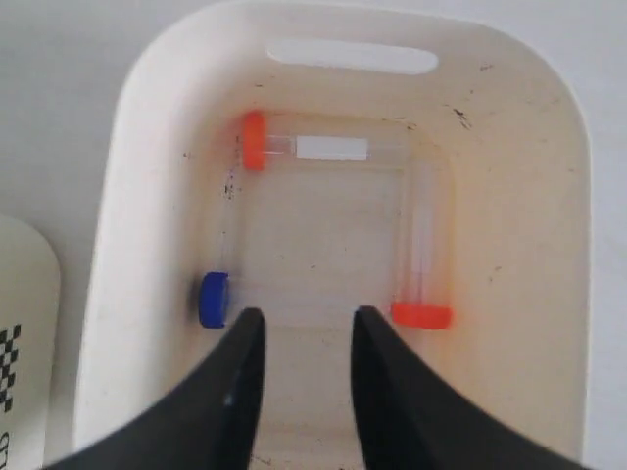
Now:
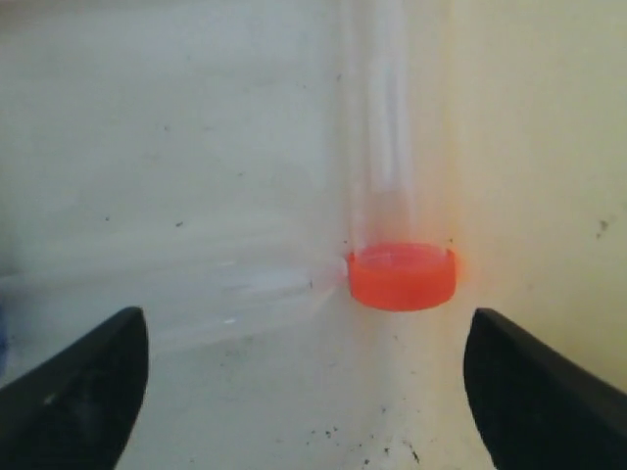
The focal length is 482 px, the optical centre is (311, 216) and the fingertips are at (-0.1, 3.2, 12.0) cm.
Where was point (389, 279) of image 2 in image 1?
[409, 309]
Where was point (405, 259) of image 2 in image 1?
[421, 304]
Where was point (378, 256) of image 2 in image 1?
[407, 301]
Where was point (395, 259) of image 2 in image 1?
[416, 303]
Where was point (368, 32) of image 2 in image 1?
[415, 195]
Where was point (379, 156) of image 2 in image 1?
[415, 253]
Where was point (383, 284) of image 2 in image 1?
[405, 312]
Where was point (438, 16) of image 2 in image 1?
[451, 190]
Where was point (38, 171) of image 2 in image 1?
[262, 234]
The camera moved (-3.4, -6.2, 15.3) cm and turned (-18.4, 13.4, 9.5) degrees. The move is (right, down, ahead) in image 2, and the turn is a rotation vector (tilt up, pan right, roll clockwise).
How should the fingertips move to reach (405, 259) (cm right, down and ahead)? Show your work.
In image 1: (421, 304)
Lens distortion: small
Corrected for the turn = (421, 304) rotated by (18.4, -13.4, -9.5) degrees = (306, 138)
Shift in y = 138 − 259 = -121 px
Pixels from centre = 138 − 216 = -78 px
Depth = (focal length × move down − pixels from centre × move ahead) / shift = (482 × (-6.2) − (-78) × 15.3) / (-121) = (-2988.4 − (-1193.4)) / (-121) = -1795 / (-121) = 14.8 cm
Right of the camera = (x − centre x) × depth / focal length = (405 − 311) × 14.8 / 482 = 2.9 cm
Down from the camera = (y − centre y) × depth / focal length = (259 − 216) × 14.8 / 482 = 1.3 cm
From the fingertips = (right, down, depth) − fingertips = (2.9, 1.3, 14.8) − (-0.1, 3.2, 12.0) = (3.0, -1.9, 2.8) cm
Between the fingers? no
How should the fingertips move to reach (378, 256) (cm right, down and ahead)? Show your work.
In image 1: (407, 301)
Lens distortion: small
Corrected for the turn = (407, 301) rotated by (18.4, -13.4, -9.5) degrees = (292, 137)
Shift in y = 137 − 256 = -119 px
Pixels from centre = 137 − 216 = -79 px
Depth = (focal length × move down − pixels from centre × move ahead) / shift = (482 × (-6.2) − (-79) × 15.3) / (-119) = (-2988.4 − (-1208.7)) / (-119) = -1779.7 / (-119) = 15.0 cm
Right of the camera = (x − centre x) × depth / focal length = (378 − 311) × 15.0 / 482 = 2.1 cm
Down from the camera = (y − centre y) × depth / focal length = (256 − 216) × 15.0 / 482 = 1.2 cm
From the fingertips = (right, down, depth) − fingertips = (2.1, 1.2, 15.0) − (-0.1, 3.2, 12.0) = (2.2, -2.0, 3.0) cm
Between the fingers? no
